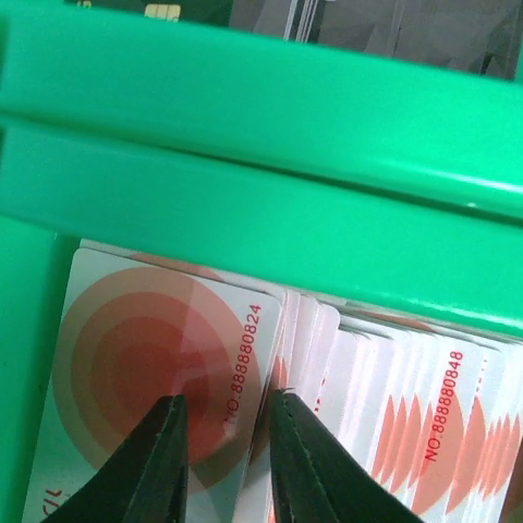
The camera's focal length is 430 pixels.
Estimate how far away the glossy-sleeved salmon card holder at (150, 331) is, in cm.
9.6
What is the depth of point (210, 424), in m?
0.089
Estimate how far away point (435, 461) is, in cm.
10.0
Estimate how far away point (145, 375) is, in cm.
9.2
